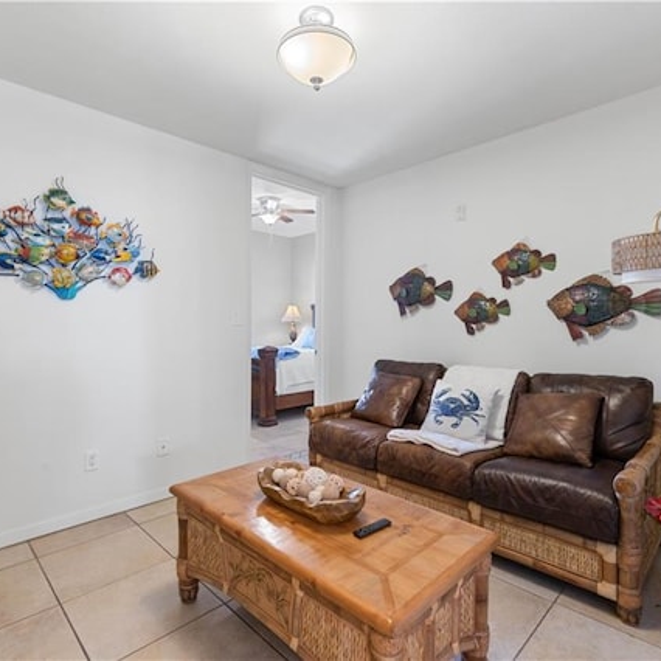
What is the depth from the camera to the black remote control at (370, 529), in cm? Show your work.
Edges: (354, 536), (391, 520)
Physical size parallel to the image plane ≈ 13.6 cm
Size in the image = √((391 - 354)² + (536 - 520)²) = 40 px
Focal length ≈ 430 px
Depth = focal length · physical size / size in the image = 430 · 13.6 / 40 = 146.2 cm
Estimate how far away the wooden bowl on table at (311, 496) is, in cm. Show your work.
Edges: (259, 470), (360, 512)
Physical size parallel to the image plane ≈ 38.6 cm
Size in the image = √((360 - 259)² + (512 - 470)²) = 109 px
Depth = focal length · physical size / size in the image = 430 · 38.6 / 109 = 152.3 cm
